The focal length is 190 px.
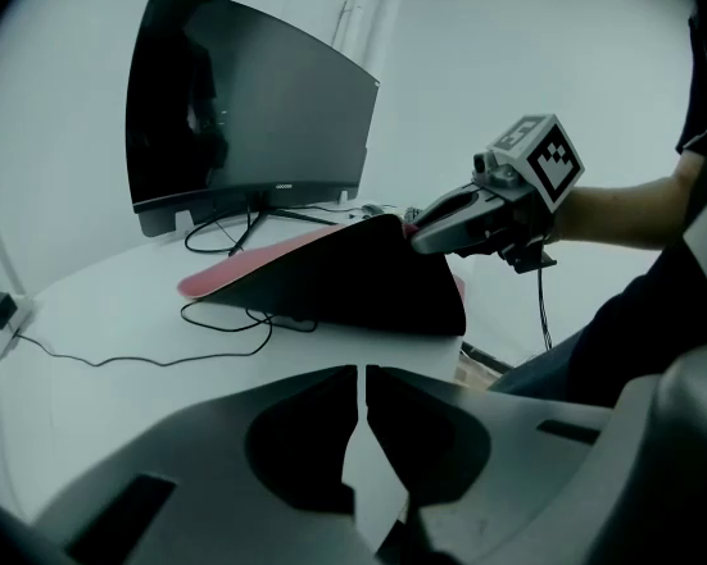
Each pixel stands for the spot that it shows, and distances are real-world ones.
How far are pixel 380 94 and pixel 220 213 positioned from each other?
1.003 m

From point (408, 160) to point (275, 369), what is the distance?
1.070m

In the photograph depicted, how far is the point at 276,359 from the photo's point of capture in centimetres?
20.2

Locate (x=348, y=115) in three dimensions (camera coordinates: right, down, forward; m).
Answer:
(-0.018, -0.468, 0.439)

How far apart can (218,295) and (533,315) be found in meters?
1.364

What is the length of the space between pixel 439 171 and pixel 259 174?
86.0 cm

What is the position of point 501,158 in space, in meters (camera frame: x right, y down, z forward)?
(0.149, -0.125, 0.144)

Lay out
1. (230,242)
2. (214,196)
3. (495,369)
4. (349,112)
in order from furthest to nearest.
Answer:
(495,369) > (349,112) > (230,242) > (214,196)

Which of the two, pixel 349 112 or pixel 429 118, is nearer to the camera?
pixel 349 112

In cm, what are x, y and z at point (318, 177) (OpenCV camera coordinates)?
(-9.7, -29.0, 48.8)

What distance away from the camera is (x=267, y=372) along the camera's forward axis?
0.616 ft

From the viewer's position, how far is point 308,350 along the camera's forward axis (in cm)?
22.1

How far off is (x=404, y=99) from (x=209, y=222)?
3.432ft

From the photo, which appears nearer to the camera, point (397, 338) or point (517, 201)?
point (517, 201)

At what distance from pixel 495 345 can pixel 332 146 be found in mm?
1379

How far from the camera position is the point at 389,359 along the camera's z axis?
0.232 metres

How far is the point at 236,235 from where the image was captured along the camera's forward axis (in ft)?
1.324

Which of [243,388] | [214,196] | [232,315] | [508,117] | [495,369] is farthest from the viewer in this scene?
[495,369]

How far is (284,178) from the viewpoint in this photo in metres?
0.407

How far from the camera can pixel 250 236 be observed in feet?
1.358

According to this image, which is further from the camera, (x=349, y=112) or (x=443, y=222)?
(x=349, y=112)

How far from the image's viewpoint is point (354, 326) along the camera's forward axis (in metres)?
0.264

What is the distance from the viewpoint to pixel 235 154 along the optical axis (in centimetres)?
29.1
